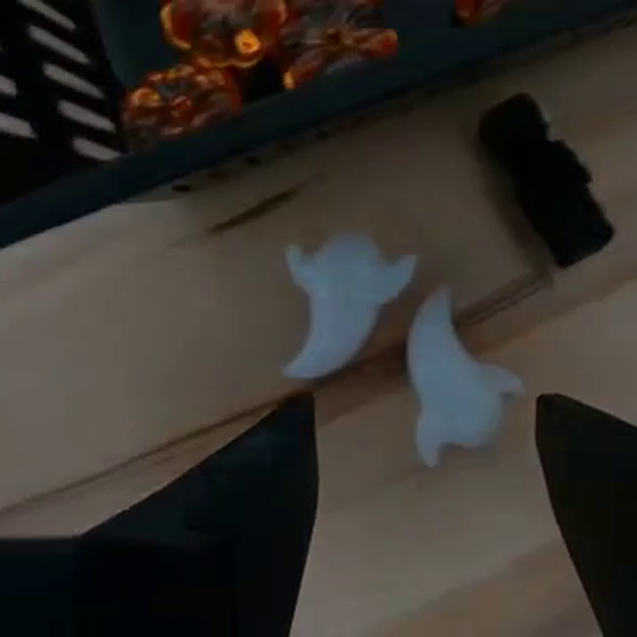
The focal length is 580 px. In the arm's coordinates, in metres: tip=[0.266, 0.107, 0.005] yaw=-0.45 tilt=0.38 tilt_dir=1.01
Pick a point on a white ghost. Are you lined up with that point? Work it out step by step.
White ghost: pixel (351, 282)
Where the gripper would land: (435, 417)
Gap right in the image: about -0.017 m
Gap up in the image: about 0.028 m
Image right, in the arm's axes = (cos(yaw), sin(yaw)) = (cos(-0.45), sin(-0.45)) = (0.900, -0.435)
Image up, in the arm's axes = (-sin(yaw), cos(yaw)) = (0.435, 0.900)
Move = gap right * image right + gap up * image up = -0.017 * (0.900, -0.435) + 0.028 * (0.435, 0.900) = (-0.003, 0.033) m
Target = tip + move = (0.266, 0.107) + (-0.003, 0.033) = (0.263, 0.140) m
Distance to move = sqrt((-0.003)^2 + 0.033^2) = 0.033 m
Lined up (within 0.02 m)? 0.033 >= 0.02, so no
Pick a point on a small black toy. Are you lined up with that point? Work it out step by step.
Small black toy: pixel (547, 170)
Where the gripper would land: (435, 417)
Gap right in the image: about 0.020 m
Gap up in the image: about 0.048 m
Image right, in the arm's axes = (cos(yaw), sin(yaw)) = (cos(-0.45), sin(-0.45)) = (0.900, -0.435)
Image up, in the arm's axes = (-sin(yaw), cos(yaw)) = (0.435, 0.900)
Move = gap right * image right + gap up * image up = 0.020 * (0.900, -0.435) + 0.048 * (0.435, 0.900) = (0.039, 0.035) m
Target = tip + move = (0.266, 0.107) + (0.039, 0.035) = (0.305, 0.142) m
Distance to move = sqrt(0.039^2 + 0.035^2) = 0.052 m
Lined up (within 0.02 m)? 0.052 >= 0.02, so no
